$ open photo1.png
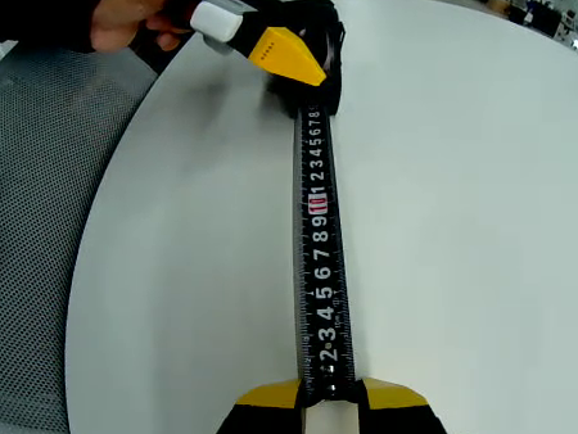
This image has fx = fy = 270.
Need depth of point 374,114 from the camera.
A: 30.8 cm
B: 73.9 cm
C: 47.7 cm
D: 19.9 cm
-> D
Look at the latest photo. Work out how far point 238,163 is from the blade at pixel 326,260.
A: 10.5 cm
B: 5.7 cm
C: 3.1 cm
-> A
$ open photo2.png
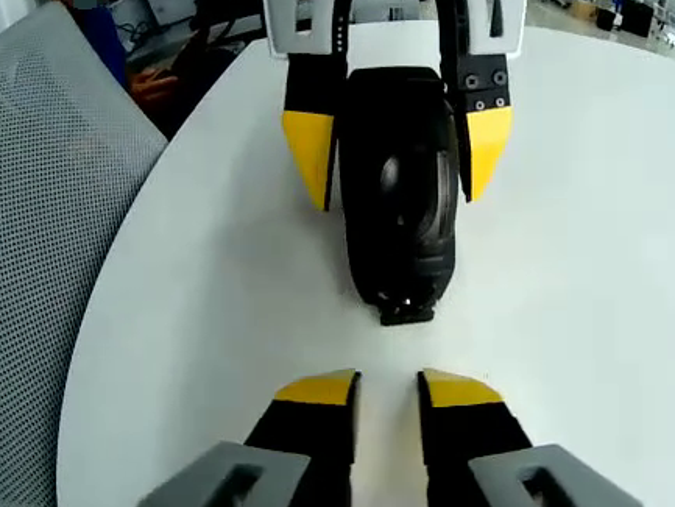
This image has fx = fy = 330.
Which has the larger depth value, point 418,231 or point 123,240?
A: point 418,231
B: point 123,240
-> B
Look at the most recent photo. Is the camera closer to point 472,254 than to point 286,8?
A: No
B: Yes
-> A
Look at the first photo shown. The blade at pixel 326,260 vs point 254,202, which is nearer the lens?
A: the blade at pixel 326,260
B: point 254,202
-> A
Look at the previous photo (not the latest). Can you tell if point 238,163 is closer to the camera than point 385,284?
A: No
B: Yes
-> A
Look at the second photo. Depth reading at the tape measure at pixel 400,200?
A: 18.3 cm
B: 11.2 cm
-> B
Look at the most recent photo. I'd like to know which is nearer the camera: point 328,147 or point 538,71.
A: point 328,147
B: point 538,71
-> A
